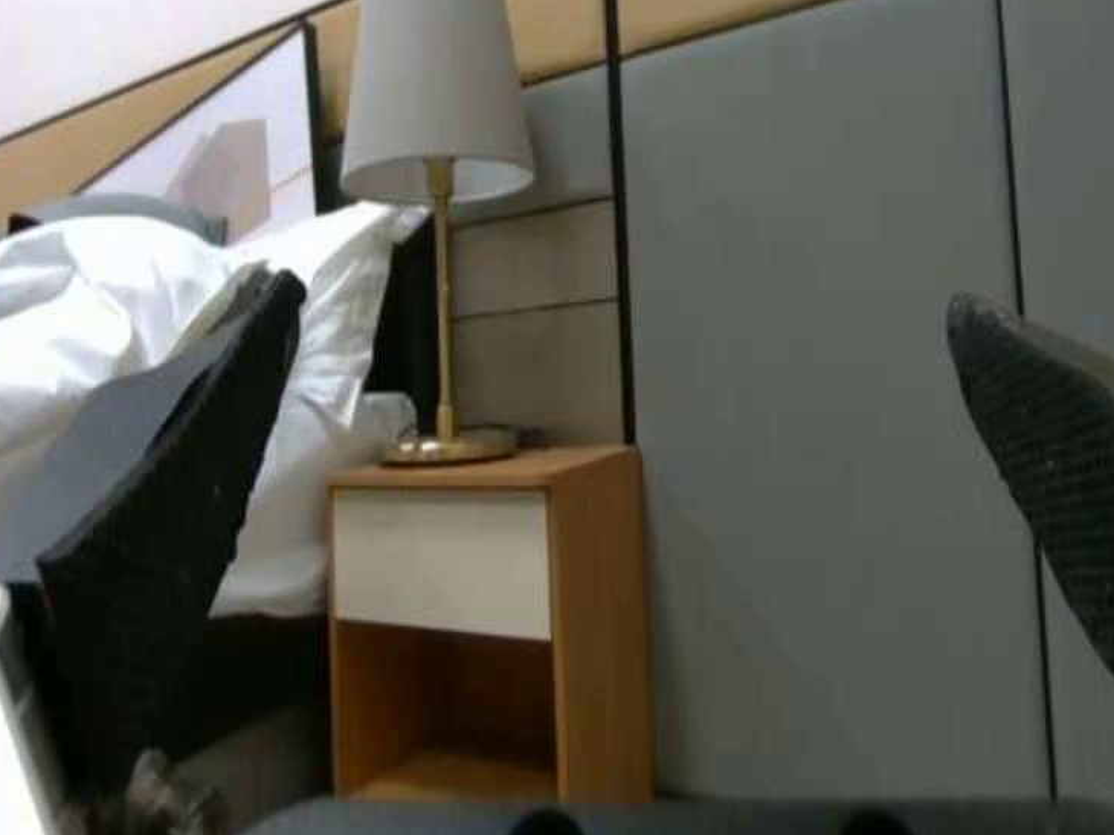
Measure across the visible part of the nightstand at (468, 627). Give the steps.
Real span ~ 46.4 cm
Edge pixels: (329, 631), (645, 623)
Span in the image = sqrt((645 - 329)**2 + (631 - 623)**2) = 316 px
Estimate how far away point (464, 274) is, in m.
1.325
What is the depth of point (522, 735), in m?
1.215
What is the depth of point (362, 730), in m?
1.103
